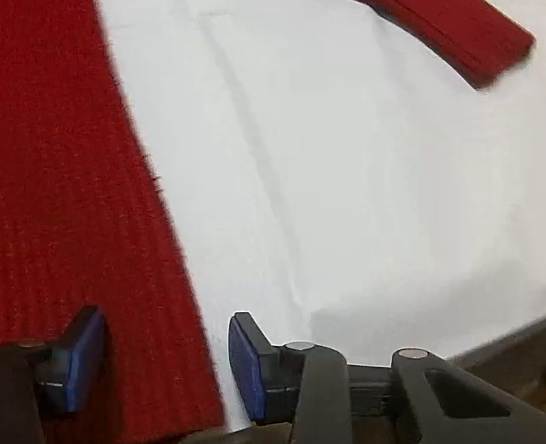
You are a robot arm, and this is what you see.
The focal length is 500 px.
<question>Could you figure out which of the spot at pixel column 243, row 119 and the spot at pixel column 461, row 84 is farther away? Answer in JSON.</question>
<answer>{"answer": "spot at pixel column 461, row 84"}</answer>
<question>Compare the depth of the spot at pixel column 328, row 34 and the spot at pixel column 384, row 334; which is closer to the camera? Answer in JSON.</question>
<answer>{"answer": "spot at pixel column 384, row 334"}</answer>
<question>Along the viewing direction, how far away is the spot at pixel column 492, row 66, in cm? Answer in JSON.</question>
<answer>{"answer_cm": 29.1}</answer>
